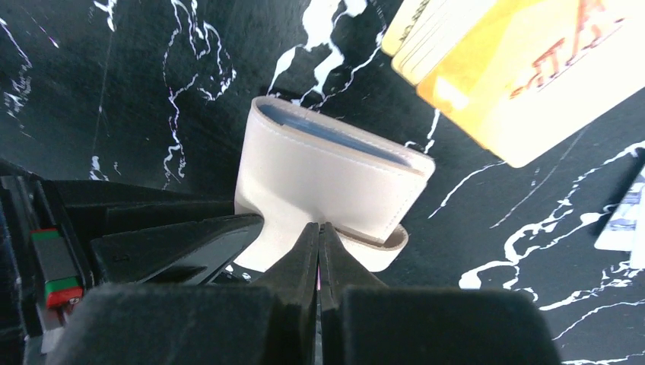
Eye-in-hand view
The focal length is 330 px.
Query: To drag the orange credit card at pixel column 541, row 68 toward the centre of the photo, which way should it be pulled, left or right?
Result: left
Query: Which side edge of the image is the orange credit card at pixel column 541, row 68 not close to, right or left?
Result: left
